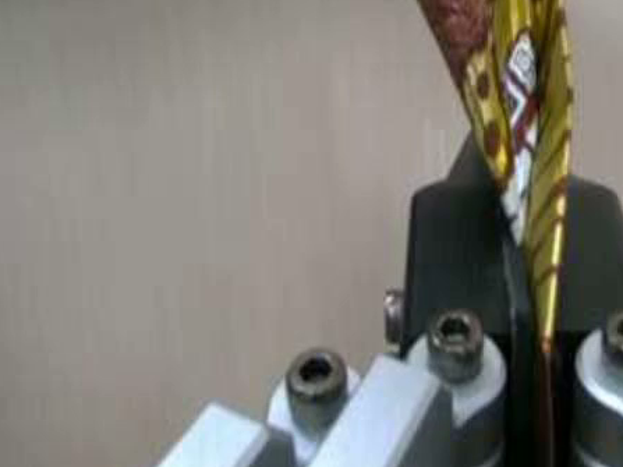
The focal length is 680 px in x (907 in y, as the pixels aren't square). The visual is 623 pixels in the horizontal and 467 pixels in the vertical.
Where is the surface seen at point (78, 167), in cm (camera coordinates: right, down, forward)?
(-15.7, -3.5, 51.1)

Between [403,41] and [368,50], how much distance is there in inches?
1.76

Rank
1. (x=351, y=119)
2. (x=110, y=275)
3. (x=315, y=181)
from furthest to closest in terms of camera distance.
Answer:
(x=351, y=119) → (x=315, y=181) → (x=110, y=275)

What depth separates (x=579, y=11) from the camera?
2.506 ft

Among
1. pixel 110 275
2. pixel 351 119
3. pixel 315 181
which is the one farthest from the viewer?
pixel 351 119

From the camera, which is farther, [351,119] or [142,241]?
[351,119]

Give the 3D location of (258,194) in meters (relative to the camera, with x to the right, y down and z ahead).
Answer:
(-0.035, -0.021, 0.502)

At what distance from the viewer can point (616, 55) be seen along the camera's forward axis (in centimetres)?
73.0

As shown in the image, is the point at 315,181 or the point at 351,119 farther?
the point at 351,119

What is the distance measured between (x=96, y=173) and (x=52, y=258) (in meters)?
0.077

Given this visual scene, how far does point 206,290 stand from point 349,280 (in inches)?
3.35

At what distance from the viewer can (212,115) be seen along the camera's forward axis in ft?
1.881

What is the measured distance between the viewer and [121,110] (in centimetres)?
57.0

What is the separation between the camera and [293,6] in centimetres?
74.2

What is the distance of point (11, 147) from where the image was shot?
526mm

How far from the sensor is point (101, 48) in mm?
641

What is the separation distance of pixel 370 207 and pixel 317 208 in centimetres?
3.8

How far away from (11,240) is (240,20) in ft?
1.043

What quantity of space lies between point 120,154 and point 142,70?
4.37 inches

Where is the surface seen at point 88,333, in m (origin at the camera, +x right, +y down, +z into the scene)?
(-0.114, 0.039, 0.393)

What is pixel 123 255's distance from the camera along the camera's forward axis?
44.7cm

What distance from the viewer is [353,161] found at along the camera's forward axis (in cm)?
53.8
